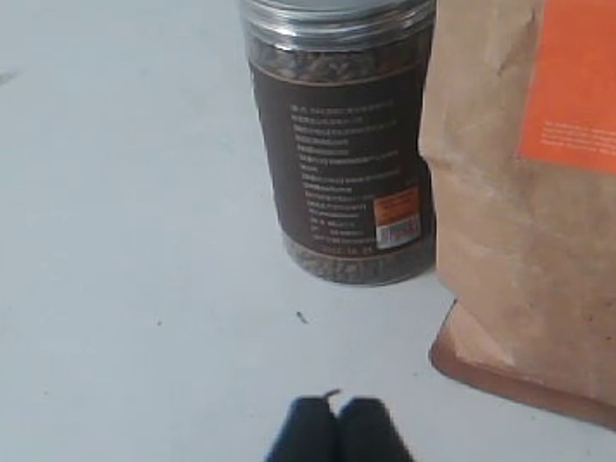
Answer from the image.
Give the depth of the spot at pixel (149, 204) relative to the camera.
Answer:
The depth is 0.389 metres.
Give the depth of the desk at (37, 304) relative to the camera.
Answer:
The depth is 0.346 metres.
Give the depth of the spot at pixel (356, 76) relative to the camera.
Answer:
The depth is 0.266 metres.
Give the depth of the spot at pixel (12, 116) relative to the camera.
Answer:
The depth is 0.468 metres.
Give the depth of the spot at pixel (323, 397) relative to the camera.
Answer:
The depth is 0.287 metres.
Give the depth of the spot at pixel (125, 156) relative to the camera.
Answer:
The depth is 0.423 metres.
